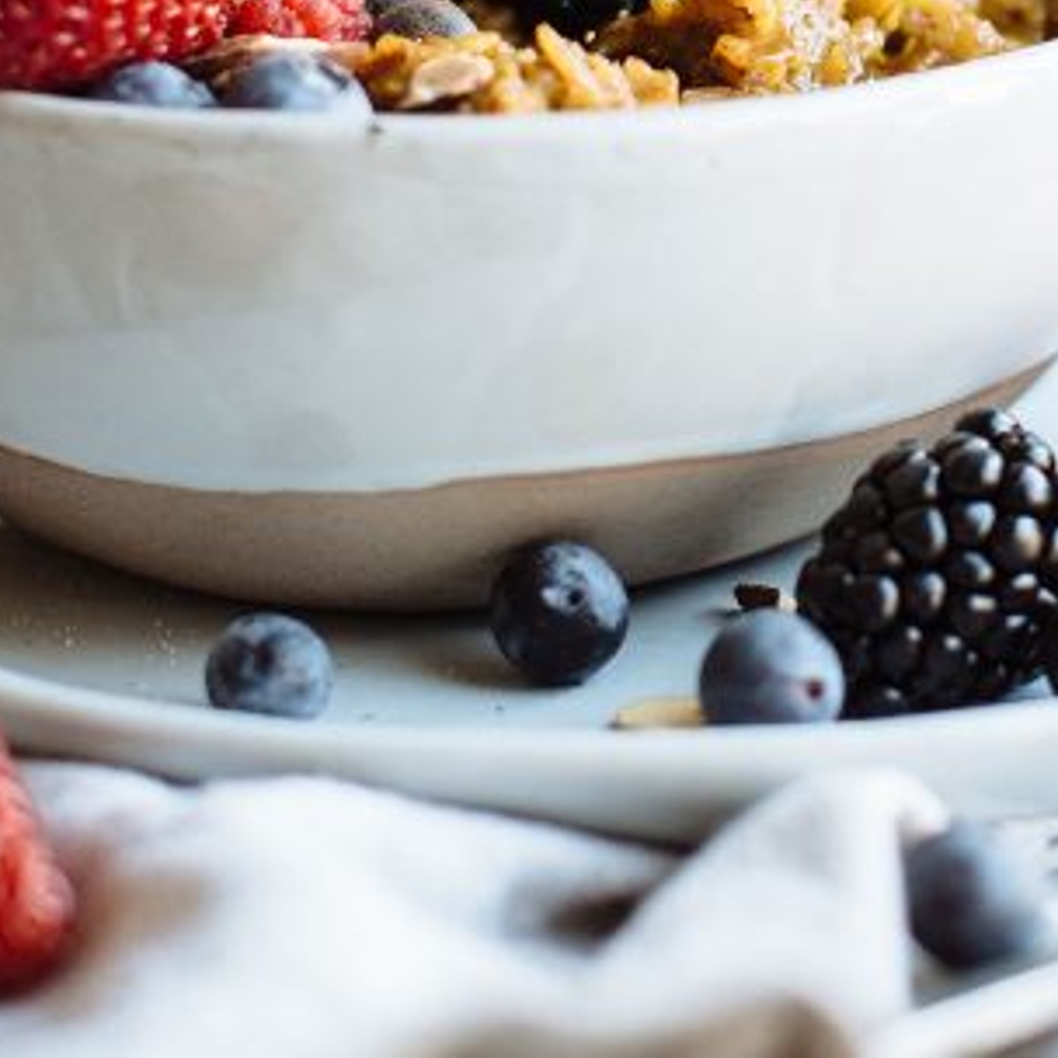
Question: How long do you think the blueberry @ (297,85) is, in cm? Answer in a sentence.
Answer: I'd put the blueberry @ (297,85) at 1.3 cm.

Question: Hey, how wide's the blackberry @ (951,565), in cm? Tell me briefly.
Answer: Roughly 2.4 cm.

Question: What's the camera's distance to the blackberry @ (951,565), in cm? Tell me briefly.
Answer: 41.2 cm or so.

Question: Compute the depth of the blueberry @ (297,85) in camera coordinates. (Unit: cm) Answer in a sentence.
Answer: The depth is 40.6 cm.

